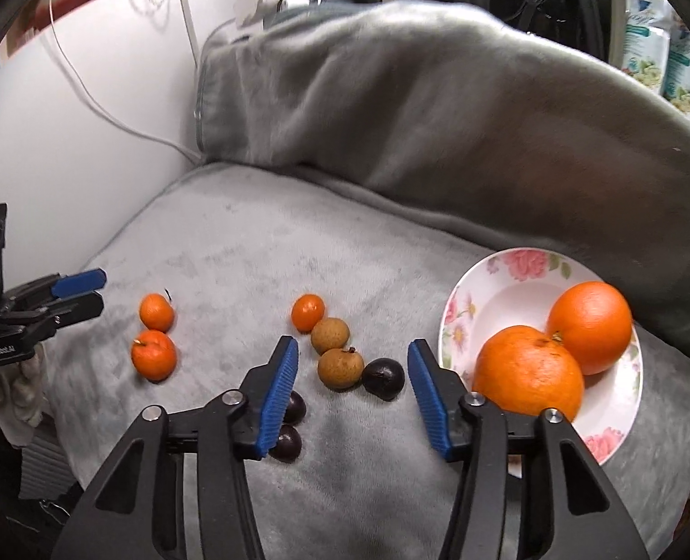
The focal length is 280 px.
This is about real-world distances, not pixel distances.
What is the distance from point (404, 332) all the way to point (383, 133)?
0.181 meters

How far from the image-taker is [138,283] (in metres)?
0.257

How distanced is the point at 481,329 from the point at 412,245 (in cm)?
10.3

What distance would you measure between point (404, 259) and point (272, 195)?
0.182 m

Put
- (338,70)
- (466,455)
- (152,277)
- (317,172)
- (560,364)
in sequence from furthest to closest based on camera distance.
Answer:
1. (317,172)
2. (152,277)
3. (338,70)
4. (560,364)
5. (466,455)

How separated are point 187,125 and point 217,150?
0.303ft

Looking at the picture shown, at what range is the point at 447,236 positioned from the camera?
25.1cm

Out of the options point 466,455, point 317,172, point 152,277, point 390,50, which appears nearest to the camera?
point 466,455

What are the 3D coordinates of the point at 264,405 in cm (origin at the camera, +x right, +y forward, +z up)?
(-2.4, 7.5, -3.8)

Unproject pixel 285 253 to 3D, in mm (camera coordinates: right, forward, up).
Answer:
(-56, 259, 25)

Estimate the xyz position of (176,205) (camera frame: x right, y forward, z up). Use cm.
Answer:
(-24.9, 34.7, 10.8)

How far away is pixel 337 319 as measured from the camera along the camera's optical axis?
0.632 ft

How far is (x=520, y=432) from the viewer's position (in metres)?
0.061

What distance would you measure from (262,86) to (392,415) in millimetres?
357

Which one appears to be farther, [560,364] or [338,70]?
[338,70]

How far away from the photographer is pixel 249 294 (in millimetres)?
233

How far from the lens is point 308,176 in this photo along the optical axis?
1.083 feet

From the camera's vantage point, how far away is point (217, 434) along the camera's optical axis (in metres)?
0.059

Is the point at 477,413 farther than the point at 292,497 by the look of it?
No

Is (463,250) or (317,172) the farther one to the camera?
(317,172)

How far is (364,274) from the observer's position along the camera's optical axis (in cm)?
23.3

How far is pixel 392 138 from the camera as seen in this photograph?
0.237 metres

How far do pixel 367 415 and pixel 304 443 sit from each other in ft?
0.145
